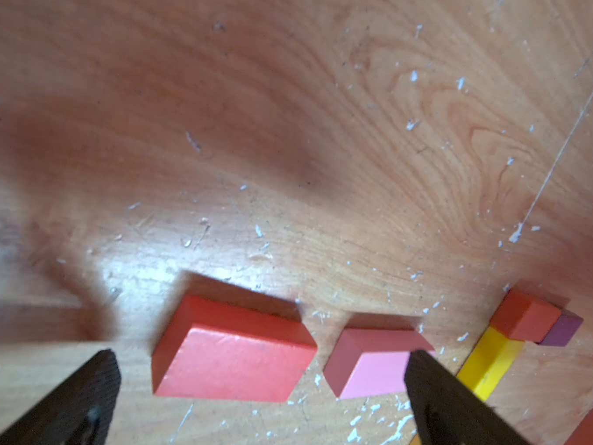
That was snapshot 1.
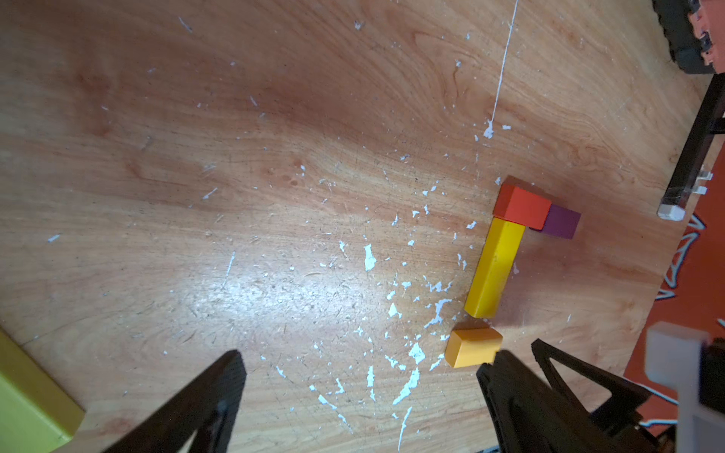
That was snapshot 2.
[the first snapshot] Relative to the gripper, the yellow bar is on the right.
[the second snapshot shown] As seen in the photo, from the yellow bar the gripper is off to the left.
